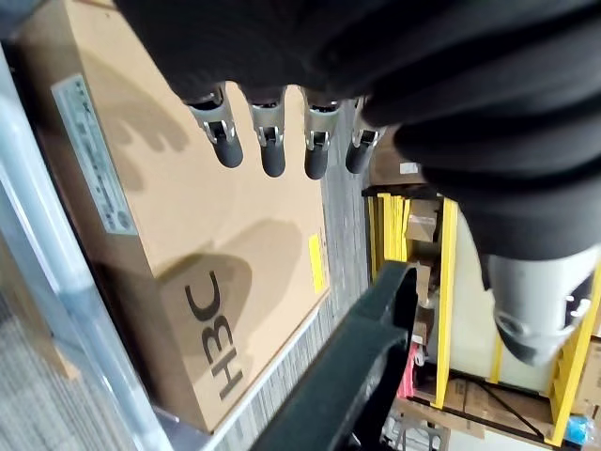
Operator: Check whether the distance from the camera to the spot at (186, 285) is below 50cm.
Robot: Yes
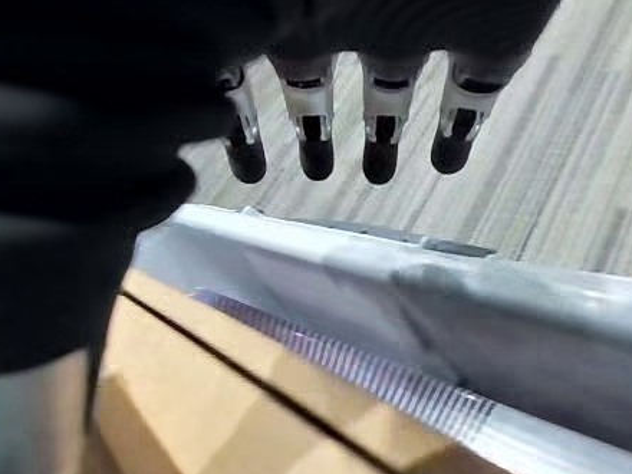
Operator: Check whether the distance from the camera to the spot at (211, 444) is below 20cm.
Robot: Yes
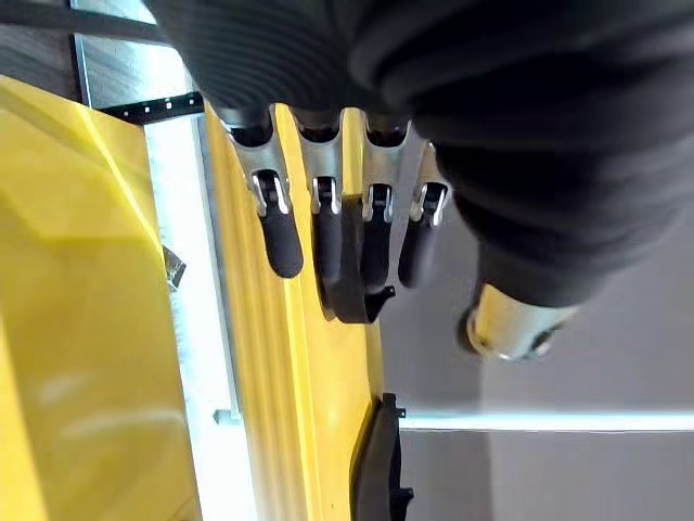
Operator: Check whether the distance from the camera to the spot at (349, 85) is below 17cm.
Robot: Yes
